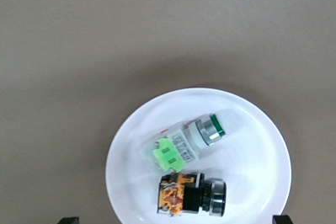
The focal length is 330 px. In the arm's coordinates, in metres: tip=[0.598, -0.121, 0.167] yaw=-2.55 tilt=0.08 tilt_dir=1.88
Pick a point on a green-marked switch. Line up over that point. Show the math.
Green-marked switch: pixel (188, 140)
Going straight down, the gripper lands at: (187, 138)
Offset right in the picture ≈ 0.002 m
Offset up in the picture ≈ -0.003 m
Picture right, in the arm's axes = (cos(yaw), sin(yaw)) = (cos(-2.55), sin(-2.55)) = (-0.830, -0.558)
Picture up, in the arm's axes = (-sin(yaw), cos(yaw)) = (0.558, -0.830)
Move = offset right · picture right + offset up · picture up = 0.002 · (-0.830, -0.558) + (-0.003) · (0.558, -0.830) = (-0.003, 0.001) m
New position = tip + move = (0.598, -0.121) + (-0.003, 0.001) = (0.595, -0.120) m
Distance to move = √((-0.003)² + 0.001²) = 0.003 m
Lined up before the move (within 0.02 m)? 0.003 < 0.02, so yes
